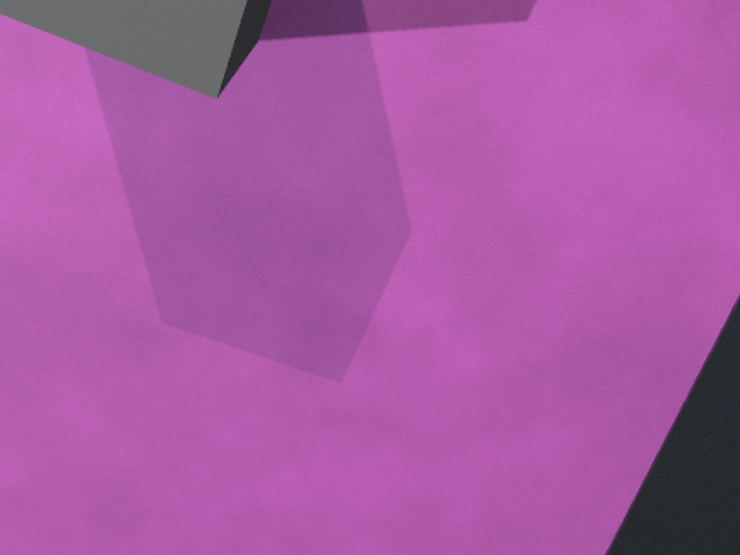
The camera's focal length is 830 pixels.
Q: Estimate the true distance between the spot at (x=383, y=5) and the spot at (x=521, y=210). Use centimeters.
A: 6.1
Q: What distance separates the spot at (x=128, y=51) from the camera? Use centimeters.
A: 14.9
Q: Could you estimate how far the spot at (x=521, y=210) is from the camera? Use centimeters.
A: 20.9
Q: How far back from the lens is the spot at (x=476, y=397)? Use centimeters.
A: 23.8
